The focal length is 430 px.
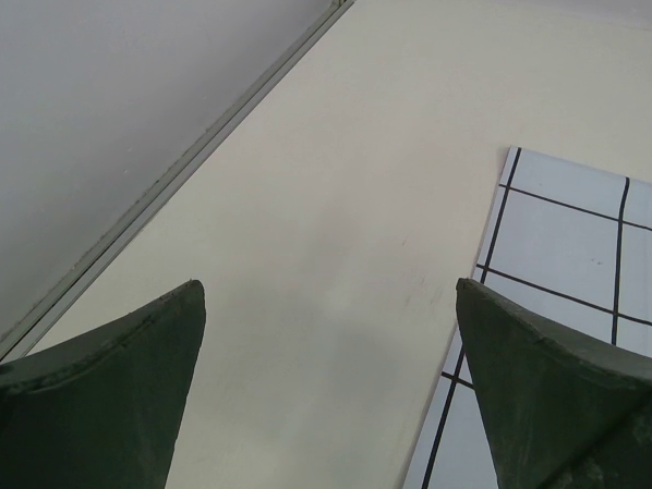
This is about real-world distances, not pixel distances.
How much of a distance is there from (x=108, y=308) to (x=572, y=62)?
489 millimetres

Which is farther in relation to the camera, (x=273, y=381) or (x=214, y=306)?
(x=214, y=306)

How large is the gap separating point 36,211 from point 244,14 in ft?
0.93

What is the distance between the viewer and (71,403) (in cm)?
7.6

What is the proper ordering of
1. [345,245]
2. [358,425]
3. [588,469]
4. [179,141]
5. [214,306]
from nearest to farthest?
[588,469]
[358,425]
[214,306]
[345,245]
[179,141]

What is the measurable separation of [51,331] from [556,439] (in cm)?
29.1

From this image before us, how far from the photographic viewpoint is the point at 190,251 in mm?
305

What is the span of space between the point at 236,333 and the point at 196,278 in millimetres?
52

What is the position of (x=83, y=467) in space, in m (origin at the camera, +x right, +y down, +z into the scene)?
(-0.045, 0.042, 0.080)

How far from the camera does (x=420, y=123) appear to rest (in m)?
0.38

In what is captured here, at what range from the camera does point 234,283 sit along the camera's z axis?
288mm

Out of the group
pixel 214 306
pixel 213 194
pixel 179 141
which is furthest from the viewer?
pixel 179 141

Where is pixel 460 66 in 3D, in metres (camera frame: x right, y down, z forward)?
(0.140, -0.185, 0.433)

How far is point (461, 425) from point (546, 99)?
1.057 feet

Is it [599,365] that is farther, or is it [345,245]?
[345,245]

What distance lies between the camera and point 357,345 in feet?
0.85

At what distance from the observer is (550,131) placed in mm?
369

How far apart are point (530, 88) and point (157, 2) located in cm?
34.7

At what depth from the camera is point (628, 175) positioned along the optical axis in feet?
1.10

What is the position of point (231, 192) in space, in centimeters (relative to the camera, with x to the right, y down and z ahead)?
(-7.5, -4.2, 33.8)

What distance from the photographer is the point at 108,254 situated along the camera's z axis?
338 millimetres

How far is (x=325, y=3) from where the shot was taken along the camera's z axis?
57.5 cm

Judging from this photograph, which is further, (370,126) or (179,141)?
(179,141)
